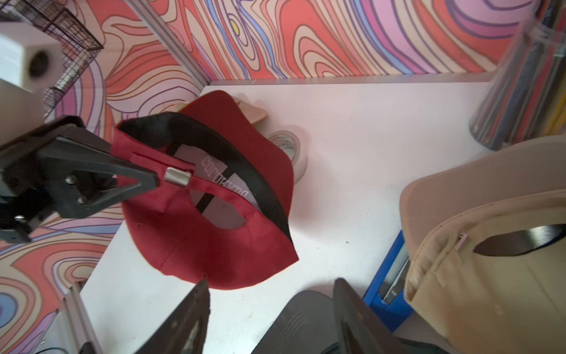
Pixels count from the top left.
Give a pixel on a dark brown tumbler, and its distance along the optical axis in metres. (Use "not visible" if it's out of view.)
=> not visible
How far apart are the spot at (95,117) and the red baseball cap near (214,245) in real space, point to point? I need it in metres. (Use "not visible" if it's out of view.)
=> ~0.581 m
Any silver buckle in view? True or false?
=> true
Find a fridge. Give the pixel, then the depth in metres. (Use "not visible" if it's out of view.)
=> not visible
Based on this photo, what's the distance between the spot at (289,83) and the spot at (343,163)? I need it in metres.
=> ~0.287 m
